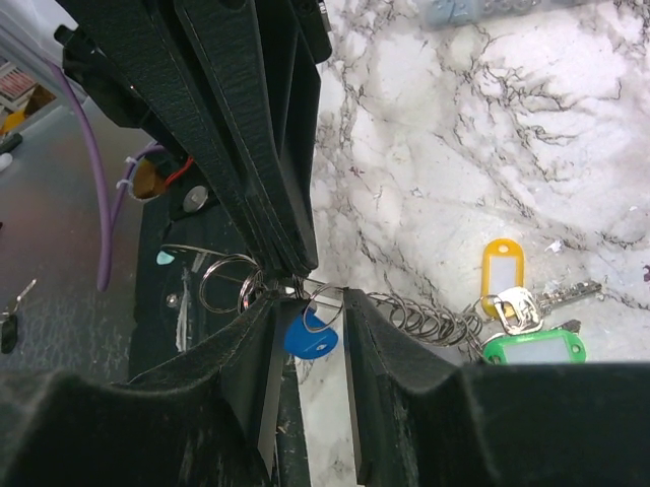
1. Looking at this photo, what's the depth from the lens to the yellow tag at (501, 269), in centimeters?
23.3
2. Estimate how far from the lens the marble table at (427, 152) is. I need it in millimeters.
295
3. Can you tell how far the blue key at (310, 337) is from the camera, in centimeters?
15.4
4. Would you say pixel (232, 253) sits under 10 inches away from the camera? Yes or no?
no
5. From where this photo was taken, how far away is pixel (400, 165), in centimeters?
30.0
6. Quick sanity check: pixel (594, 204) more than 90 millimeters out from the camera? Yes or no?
yes
